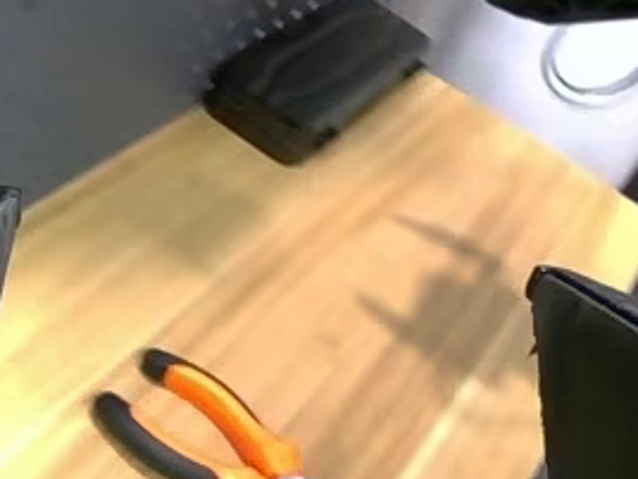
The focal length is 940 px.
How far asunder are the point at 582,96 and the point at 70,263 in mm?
715

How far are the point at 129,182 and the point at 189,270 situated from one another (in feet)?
0.23

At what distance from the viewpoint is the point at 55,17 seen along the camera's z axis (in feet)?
1.27

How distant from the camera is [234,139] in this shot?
571 mm

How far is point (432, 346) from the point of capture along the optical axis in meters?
0.49

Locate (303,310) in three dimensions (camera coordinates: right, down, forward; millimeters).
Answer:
(-9, 36, 483)

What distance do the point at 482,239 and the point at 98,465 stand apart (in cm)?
28.4

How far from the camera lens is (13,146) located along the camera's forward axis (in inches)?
16.09

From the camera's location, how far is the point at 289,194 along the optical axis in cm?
54.6

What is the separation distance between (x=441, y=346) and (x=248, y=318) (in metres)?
0.10

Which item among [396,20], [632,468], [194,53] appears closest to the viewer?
[632,468]

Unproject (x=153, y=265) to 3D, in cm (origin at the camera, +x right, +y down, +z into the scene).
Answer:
(-8.5, 1.3, 47.6)

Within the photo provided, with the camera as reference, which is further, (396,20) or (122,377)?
(396,20)

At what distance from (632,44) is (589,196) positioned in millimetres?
381

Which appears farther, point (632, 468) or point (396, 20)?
point (396, 20)

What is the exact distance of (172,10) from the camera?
47.2 centimetres

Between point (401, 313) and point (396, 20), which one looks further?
point (396, 20)

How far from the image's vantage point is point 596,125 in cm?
105.6

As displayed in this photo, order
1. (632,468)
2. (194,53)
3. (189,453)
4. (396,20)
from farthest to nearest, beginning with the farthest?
(396,20) → (194,53) → (189,453) → (632,468)

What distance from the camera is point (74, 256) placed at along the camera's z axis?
0.47 m

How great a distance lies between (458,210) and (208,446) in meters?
0.25

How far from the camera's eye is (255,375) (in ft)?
1.46

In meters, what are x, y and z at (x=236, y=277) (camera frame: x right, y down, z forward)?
(-0.044, 0.020, 0.485)
